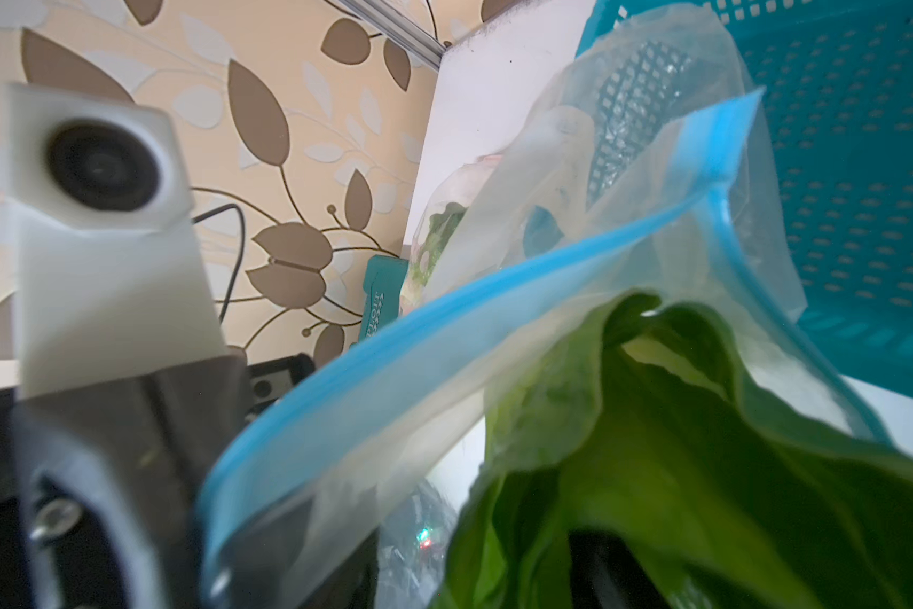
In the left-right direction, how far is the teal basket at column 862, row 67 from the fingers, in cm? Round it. right 26 centimetres
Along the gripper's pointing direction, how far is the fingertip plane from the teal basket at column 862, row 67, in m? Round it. approx. 0.22 metres
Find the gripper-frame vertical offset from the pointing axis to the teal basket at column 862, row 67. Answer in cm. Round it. up 12 centimetres
